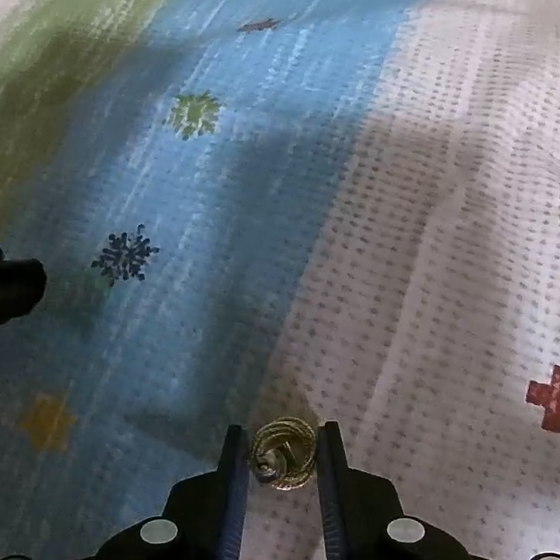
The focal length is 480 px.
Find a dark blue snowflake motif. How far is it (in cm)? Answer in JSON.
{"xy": [125, 255], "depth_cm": 14.7}
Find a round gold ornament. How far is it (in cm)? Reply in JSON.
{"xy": [283, 445], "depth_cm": 12.6}
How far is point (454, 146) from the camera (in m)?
0.151
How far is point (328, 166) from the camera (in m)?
0.151
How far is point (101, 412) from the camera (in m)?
0.133
